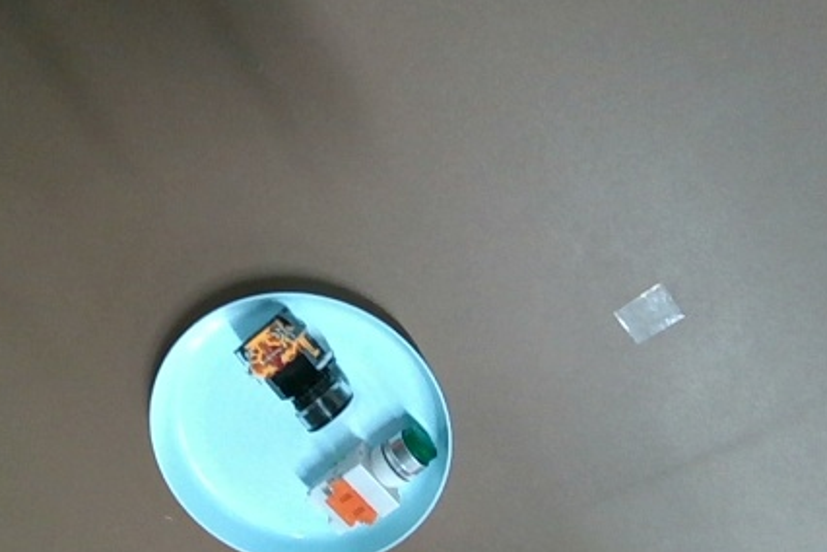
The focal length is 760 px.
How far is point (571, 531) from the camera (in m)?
0.46
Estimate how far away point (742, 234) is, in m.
0.39
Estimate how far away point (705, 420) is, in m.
0.43
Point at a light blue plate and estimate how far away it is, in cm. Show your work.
Position in the image: (239, 461)
Endpoints: (195, 323), (406, 535)
Apparent span = √((406 − 195)² + (535 − 323)²) = 299 px
Actual span ≈ 18.3 cm
Depth = focal length × actual span ÷ apparent span = 760 × 18.3 ÷ 299 = 46.5 cm
